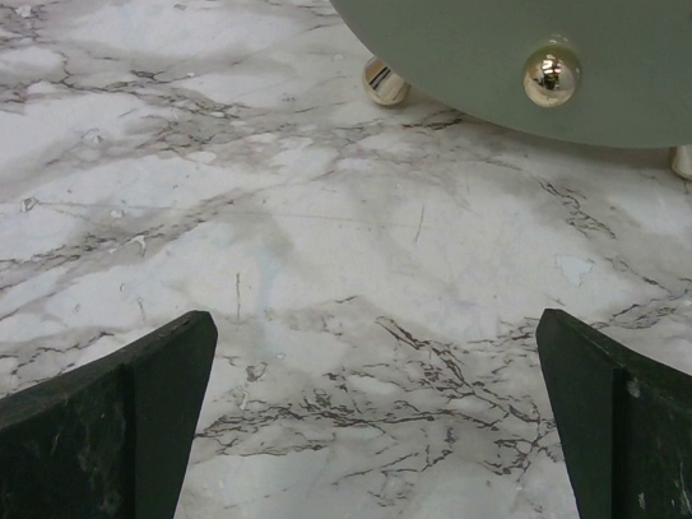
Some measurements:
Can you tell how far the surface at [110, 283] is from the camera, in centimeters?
Estimated at 23.8 centimeters.
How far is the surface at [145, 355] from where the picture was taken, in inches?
It's roughly 4.4 inches from the lens.
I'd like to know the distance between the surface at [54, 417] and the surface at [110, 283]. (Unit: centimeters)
About 16.4 centimeters apart.
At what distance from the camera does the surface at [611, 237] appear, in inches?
9.3 inches from the camera.
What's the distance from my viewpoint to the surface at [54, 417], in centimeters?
It's 8.4 centimeters away.
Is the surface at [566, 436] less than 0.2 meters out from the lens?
yep
